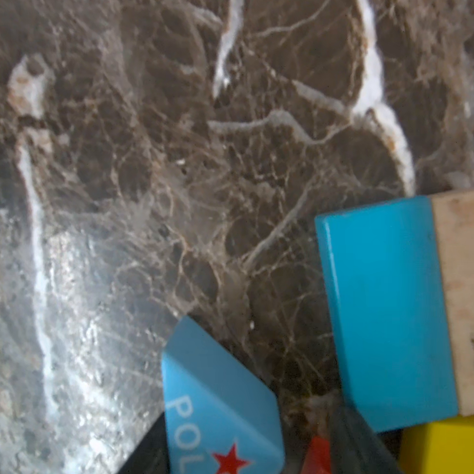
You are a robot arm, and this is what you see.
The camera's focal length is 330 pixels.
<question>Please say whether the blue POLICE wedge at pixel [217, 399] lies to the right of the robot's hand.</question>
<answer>No</answer>
